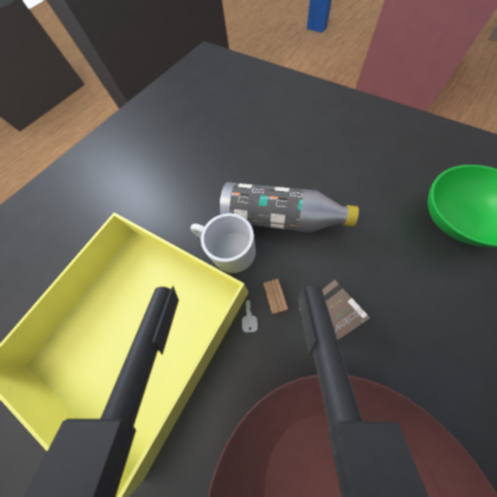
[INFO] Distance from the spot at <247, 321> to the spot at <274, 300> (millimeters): 50 mm
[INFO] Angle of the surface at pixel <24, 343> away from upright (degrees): 0°
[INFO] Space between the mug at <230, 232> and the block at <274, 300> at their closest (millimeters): 38 mm
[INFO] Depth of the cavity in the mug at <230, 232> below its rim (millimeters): 53 mm
